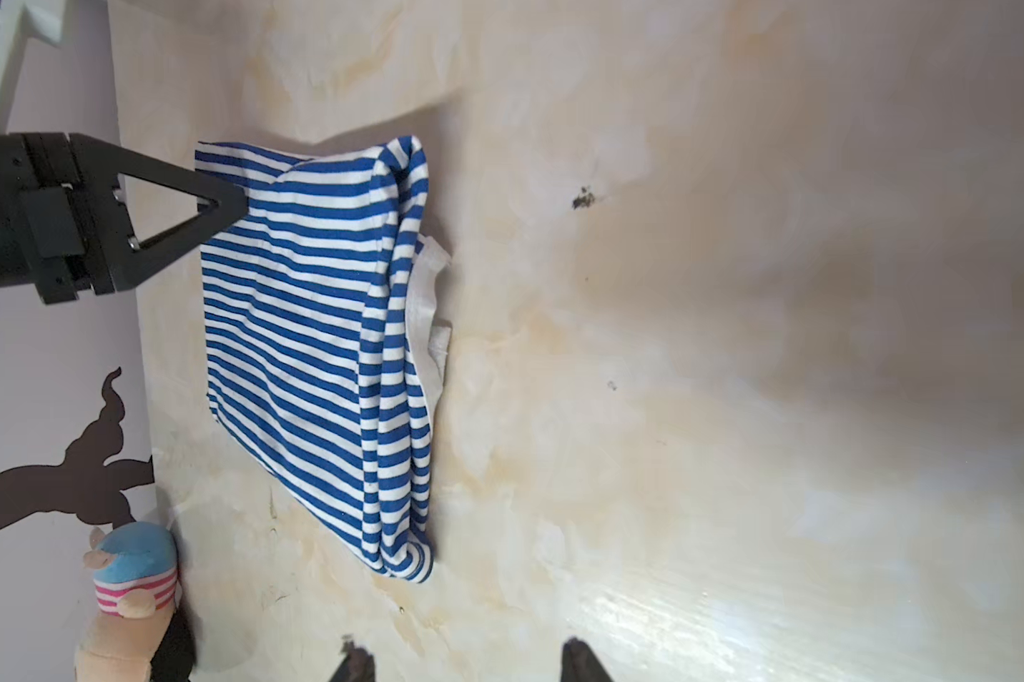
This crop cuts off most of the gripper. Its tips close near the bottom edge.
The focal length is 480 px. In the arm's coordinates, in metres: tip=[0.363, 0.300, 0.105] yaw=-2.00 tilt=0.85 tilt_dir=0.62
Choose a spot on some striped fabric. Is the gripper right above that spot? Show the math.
Striped fabric: pixel (315, 388)
Where the gripper would land: (652, 539)
Error right in the image: about -0.183 m
Error up in the image: about 0.038 m
Image right, in the arm's axes = (cos(yaw), sin(yaw)) = (cos(-2.00), sin(-2.00)) = (-0.416, -0.909)
Image up, in the arm's axes = (-sin(yaw), cos(yaw)) = (0.909, -0.416)
Move = error right * image right + error up * image up = -0.183 * (-0.416, -0.909) + 0.038 * (0.909, -0.416) = (0.111, 0.151) m
Target = tip + move = (0.363, 0.300) + (0.111, 0.151) = (0.474, 0.451) m
Distance to move = sqrt(0.111^2 + 0.151^2) = 0.187 m
Lined up (within 0.02 m)? 0.187 >= 0.02, so no
